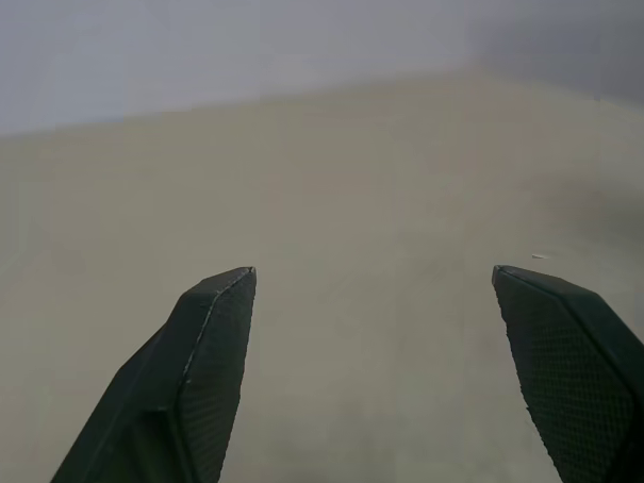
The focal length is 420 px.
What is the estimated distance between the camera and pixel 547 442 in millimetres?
78

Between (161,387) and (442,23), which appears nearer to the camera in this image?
(161,387)

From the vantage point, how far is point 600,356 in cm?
6.2

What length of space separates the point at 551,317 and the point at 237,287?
0.198ft

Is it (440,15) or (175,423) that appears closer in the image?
(175,423)

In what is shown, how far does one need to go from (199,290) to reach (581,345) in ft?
0.215

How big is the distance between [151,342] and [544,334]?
7.0 cm

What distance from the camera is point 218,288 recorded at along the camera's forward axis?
7.9cm

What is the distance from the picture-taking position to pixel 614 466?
5.9 cm

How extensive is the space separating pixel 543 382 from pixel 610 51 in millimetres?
1036

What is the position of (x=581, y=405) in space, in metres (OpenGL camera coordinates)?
(0.042, -0.027, -0.067)

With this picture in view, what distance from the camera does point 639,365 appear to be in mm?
60

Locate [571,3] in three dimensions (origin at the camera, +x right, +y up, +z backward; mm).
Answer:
(525, 503, -870)

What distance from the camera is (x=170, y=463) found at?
0.200 ft

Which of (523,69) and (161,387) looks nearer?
(161,387)

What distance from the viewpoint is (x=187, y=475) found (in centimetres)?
6.4

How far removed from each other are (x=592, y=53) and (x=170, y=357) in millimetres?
1066

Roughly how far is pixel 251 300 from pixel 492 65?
93.8 cm

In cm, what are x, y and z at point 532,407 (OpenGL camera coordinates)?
(4.3, -3.4, -8.4)

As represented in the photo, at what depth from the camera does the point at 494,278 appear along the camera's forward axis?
0.338 ft

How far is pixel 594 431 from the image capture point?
64 mm
